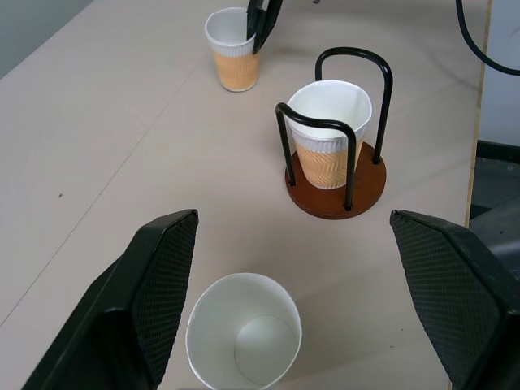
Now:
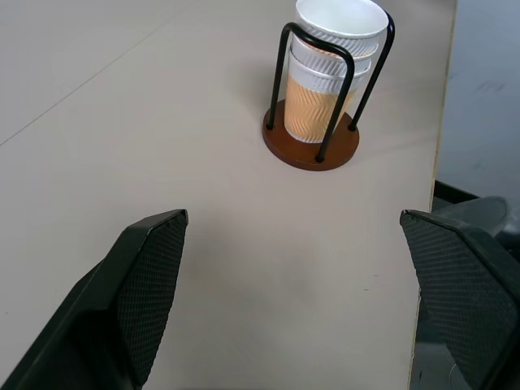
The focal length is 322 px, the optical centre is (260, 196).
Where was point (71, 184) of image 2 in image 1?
hidden
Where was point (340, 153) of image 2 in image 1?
[367, 192]
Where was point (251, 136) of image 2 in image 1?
[278, 192]
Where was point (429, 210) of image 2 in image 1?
hidden
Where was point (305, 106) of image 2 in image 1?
[317, 164]
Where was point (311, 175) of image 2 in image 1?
[340, 224]
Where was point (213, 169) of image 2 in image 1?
[246, 234]
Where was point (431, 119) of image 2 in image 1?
[468, 129]
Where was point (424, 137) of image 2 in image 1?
[460, 154]
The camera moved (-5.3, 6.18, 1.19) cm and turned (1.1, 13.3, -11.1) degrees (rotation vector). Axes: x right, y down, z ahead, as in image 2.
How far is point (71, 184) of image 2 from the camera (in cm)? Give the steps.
Same point in image 1: hidden, so can't triangulate
Depth ~ 28.6 cm
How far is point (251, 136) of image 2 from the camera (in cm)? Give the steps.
Same point in image 1: (278, 192)
Lens distortion: small
Without the rotation = (278, 192) rotated by (-1.1, -13.3, 11.1) degrees = (203, 194)
Disparity in y = 194 - 136 = 58 px
Pixels from centre = 194 - 196 = -2 px
Depth = (focal length * move down - pixels from centre * move ahead) / disparity = (322 * 6.18 - (-2) * 1.19) / 58 = (1989.96 - (-2.38)) / 58 = 1992.34 / 58 = 34.4 cm
